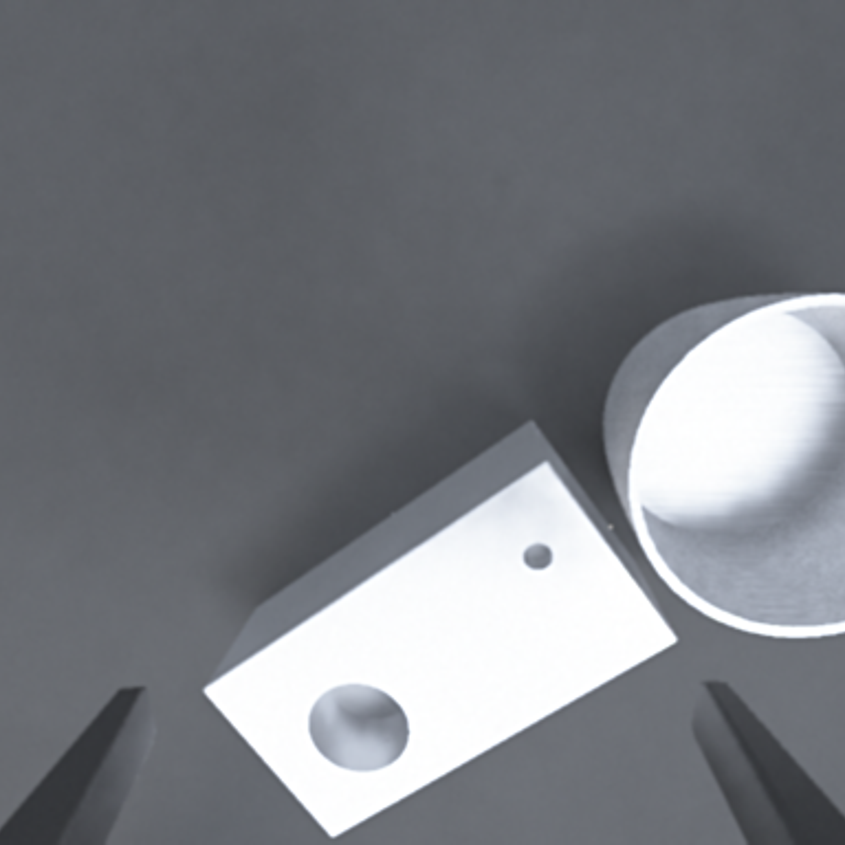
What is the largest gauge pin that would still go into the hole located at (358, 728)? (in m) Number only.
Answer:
0.026
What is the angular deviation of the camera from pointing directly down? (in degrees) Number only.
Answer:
14
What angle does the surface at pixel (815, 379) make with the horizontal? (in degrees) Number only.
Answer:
0
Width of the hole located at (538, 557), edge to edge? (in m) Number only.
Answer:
0.007
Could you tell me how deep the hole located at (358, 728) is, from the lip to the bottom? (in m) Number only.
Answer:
0.020
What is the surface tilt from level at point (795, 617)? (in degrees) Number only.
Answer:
88
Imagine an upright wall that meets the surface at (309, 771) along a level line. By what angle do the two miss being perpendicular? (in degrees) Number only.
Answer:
0
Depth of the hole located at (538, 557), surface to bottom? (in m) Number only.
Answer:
0.006
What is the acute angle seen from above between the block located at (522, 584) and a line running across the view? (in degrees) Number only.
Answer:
37
